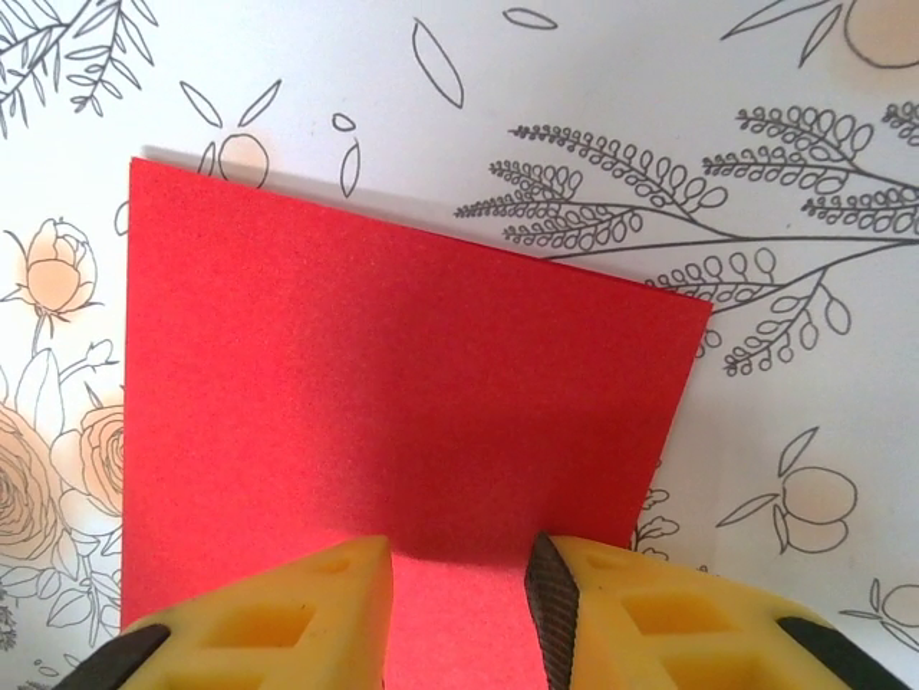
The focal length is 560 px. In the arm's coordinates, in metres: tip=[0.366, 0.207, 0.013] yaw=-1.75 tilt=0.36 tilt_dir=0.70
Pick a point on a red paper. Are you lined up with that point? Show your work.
Red paper: at (342, 374)
Going straight down, the gripper lands at: (471, 556)
Error right in the picture ≈ -0.021 m
Error up in the picture ≈ 0.031 m
Picture right, in the arm's axes = (cos(yaw), sin(yaw)) = (cos(-1.75), sin(-1.75)) = (-0.178, -0.984)
Picture up, in the arm's axes = (-sin(yaw), cos(yaw)) = (0.984, -0.178)
Move = error right × picture right + error up × picture up = -0.021 × (-0.178, -0.984) + 0.031 × (0.984, -0.178) = (0.034, 0.015) m
Goal = tip + move = (0.366, 0.207) + (0.034, 0.015) = (0.400, 0.222) m
Distance to move = √(0.034² + 0.015²) = 0.037 m
Lined up (within 0.02 m)? 0.037 ≥ 0.02, so no
